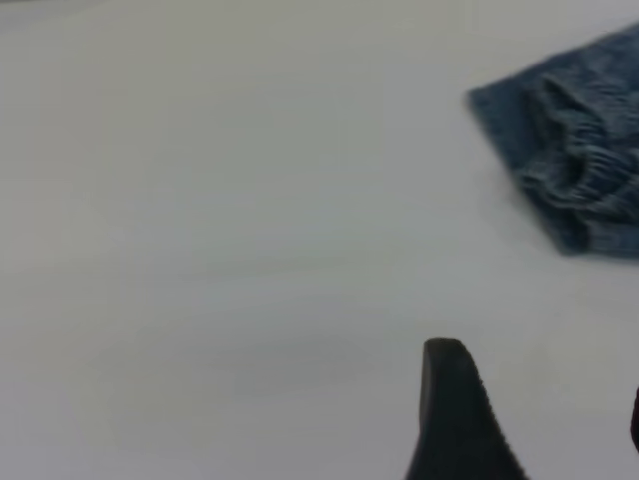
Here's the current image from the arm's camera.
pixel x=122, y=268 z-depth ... 48.1 centimeters
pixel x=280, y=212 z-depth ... 50.7 centimeters
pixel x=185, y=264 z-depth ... 48.2 centimeters
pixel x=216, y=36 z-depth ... 61.8 centimeters
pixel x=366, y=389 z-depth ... 42.9 centimeters
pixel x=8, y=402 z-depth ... 42.7 centimeters
